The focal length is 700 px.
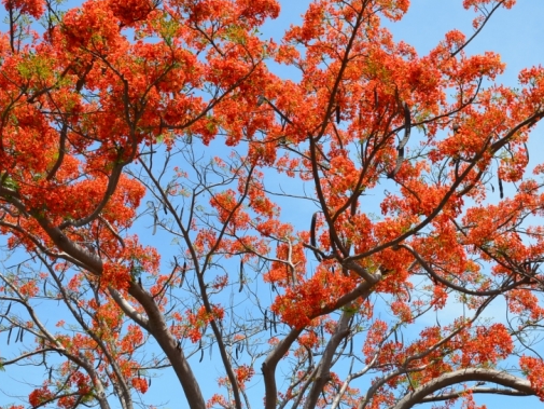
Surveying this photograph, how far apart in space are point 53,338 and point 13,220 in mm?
1742

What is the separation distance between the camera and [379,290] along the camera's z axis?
777 centimetres

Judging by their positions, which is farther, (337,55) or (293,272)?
(293,272)

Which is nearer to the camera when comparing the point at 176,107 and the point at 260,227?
the point at 176,107

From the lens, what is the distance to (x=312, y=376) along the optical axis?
9.01 m

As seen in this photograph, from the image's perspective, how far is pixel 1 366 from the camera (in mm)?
9235

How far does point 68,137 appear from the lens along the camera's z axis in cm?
746

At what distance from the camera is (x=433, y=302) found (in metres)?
9.28

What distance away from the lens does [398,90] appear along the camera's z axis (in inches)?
252

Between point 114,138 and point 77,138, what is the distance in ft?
2.98

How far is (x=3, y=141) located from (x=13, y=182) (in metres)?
0.49

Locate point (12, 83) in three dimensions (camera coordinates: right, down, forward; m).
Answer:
(-2.43, -1.13, 6.64)

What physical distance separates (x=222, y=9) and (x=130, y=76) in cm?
115

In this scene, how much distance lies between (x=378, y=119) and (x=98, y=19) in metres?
2.69

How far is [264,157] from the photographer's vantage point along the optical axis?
27.3 ft

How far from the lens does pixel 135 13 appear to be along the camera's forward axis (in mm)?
6593

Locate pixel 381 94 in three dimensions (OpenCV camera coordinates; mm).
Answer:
(1048, -1046, 6681)

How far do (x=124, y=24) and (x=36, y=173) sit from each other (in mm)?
1617

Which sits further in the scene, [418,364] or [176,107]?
[418,364]

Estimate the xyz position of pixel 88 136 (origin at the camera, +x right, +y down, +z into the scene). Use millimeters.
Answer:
(-1782, -659, 6880)

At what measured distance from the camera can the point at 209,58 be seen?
705 centimetres
